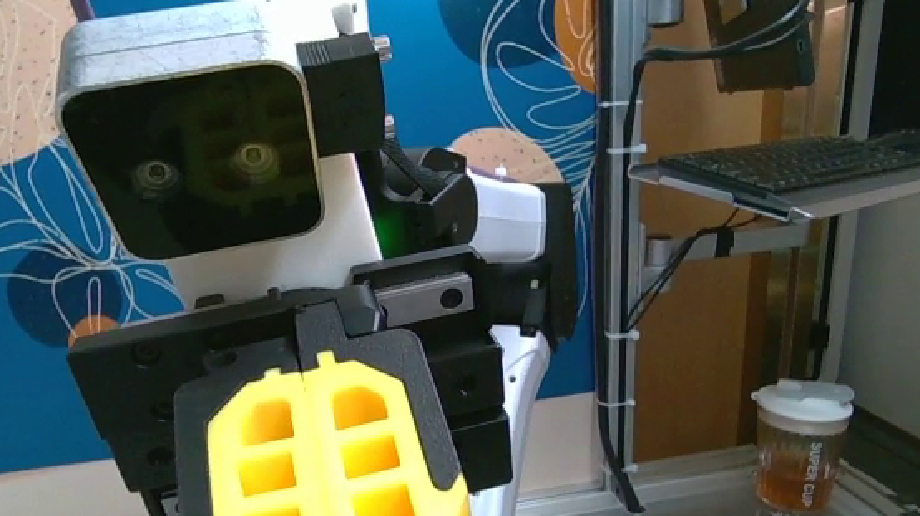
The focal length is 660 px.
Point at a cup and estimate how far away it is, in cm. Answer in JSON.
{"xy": [802, 415], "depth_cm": 68.5}
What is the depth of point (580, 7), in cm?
65.4
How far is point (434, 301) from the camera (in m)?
0.165
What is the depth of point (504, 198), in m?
0.417
